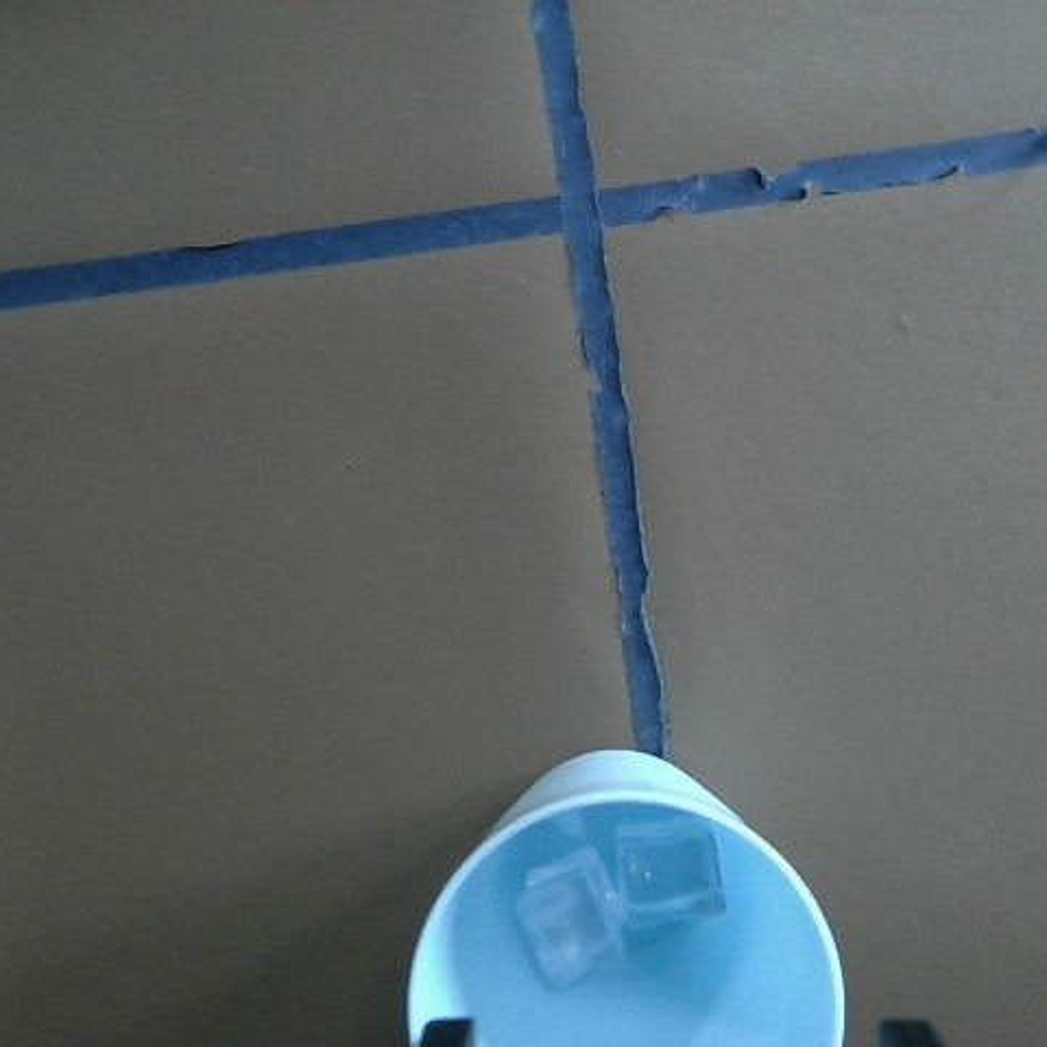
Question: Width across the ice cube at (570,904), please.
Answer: 0.9 inches

